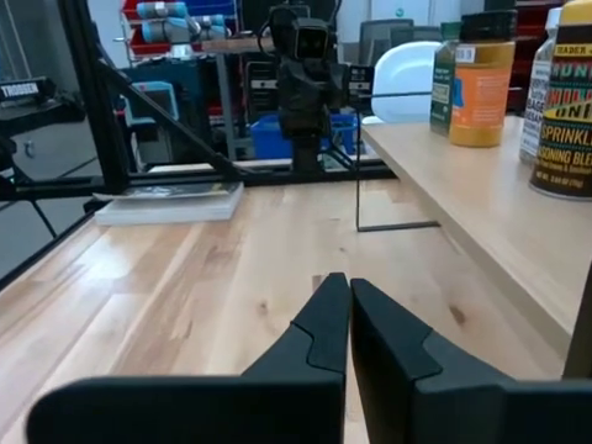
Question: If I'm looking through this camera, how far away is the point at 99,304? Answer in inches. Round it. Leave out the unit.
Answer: 17

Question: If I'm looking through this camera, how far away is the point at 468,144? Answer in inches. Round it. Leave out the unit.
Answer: 14

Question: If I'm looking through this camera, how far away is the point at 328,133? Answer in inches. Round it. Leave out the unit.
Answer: 28

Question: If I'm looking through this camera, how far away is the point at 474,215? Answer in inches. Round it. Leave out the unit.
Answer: 9

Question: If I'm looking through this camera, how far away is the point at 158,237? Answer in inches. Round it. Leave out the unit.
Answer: 23

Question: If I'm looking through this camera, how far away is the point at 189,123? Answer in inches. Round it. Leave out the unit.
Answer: 103

